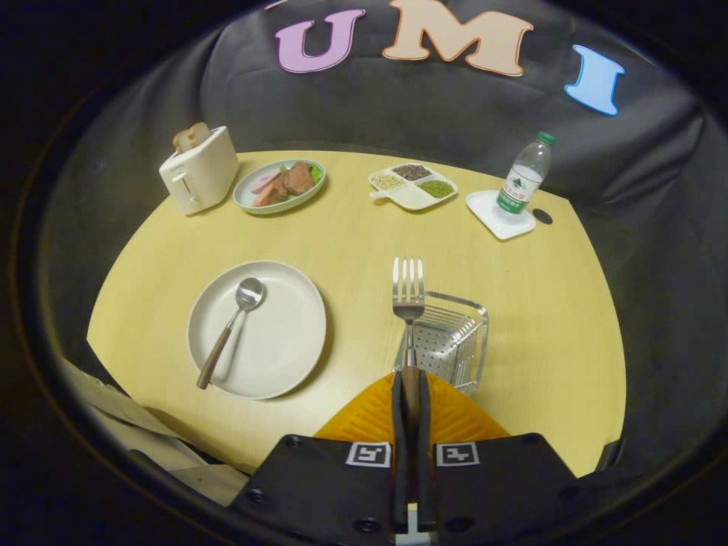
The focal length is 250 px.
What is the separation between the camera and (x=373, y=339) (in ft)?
1.028

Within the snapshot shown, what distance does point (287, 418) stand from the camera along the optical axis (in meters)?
0.250

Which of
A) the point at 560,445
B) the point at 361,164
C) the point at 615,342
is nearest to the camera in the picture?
the point at 560,445

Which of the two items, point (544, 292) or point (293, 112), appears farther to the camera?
point (293, 112)

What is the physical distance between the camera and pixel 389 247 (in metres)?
0.411

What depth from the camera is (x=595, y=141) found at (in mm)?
355

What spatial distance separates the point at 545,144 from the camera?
28.7cm

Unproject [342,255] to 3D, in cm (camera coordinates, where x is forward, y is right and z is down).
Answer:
(40.3, -3.6, -3.2)

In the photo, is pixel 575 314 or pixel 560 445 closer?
pixel 560 445

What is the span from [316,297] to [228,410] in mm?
231

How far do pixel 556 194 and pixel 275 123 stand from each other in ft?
3.183

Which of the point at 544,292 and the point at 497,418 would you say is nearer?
the point at 497,418

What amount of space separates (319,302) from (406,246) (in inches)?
7.32

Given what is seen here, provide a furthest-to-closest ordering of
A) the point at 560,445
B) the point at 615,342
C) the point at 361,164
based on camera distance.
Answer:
the point at 361,164 → the point at 615,342 → the point at 560,445

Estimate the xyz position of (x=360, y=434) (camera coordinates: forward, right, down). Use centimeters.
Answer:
(7.7, -0.5, 7.0)

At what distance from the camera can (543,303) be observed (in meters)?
0.329

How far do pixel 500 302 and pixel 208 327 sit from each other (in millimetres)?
447

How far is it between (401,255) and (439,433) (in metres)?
0.344

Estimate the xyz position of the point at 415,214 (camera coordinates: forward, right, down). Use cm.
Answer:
(46.4, 9.7, -13.0)

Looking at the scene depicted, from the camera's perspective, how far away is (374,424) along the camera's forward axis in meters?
0.083

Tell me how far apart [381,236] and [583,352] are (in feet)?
1.380

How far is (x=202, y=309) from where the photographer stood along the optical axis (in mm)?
315

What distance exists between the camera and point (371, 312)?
0.338 meters
